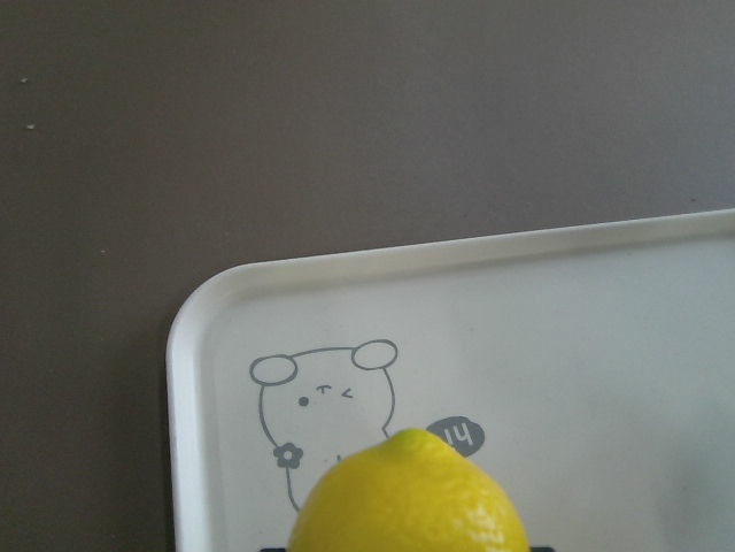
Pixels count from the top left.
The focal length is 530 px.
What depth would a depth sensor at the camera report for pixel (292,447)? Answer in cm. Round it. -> Pixel (292,447) is at a depth of 21 centimeters.
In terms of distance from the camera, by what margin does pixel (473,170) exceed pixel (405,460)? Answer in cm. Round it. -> The additional distance from the camera to pixel (473,170), beyond pixel (405,460), is 12 centimeters.
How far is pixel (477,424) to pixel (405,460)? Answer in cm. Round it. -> Straight-line distance, pixel (477,424) to pixel (405,460): 8 centimeters.
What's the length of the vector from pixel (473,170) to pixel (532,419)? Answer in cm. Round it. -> The straight-line distance between pixel (473,170) and pixel (532,419) is 12 centimeters.
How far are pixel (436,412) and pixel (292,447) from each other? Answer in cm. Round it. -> Measured in 3D, the distance from pixel (436,412) to pixel (292,447) is 6 centimeters.
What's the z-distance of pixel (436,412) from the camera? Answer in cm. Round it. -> The estimated depth of pixel (436,412) from the camera is 22 centimeters.
